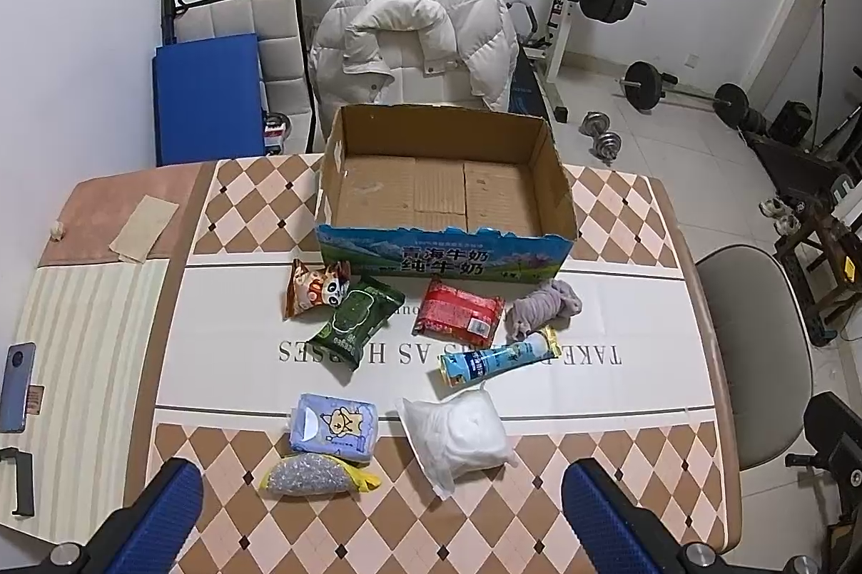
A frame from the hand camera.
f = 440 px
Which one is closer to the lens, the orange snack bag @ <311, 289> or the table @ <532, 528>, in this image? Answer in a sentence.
Depth-wise, of the orange snack bag @ <311, 289> and the table @ <532, 528>, the nearer is the table.

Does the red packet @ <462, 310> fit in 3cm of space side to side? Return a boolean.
False

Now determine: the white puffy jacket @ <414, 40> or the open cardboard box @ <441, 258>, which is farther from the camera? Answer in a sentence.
Between the white puffy jacket @ <414, 40> and the open cardboard box @ <441, 258>, the object deeper in the scene is the white puffy jacket.

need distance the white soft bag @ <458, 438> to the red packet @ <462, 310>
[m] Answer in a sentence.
The red packet @ <462, 310> lies at a distance from the white soft bag @ <458, 438> of about 0.171m.

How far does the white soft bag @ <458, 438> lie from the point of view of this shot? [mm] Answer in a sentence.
The depth of the white soft bag @ <458, 438> is 446mm.

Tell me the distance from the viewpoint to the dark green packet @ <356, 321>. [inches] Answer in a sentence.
Relative to the camera, the dark green packet @ <356, 321> sits at a depth of 20.6in.

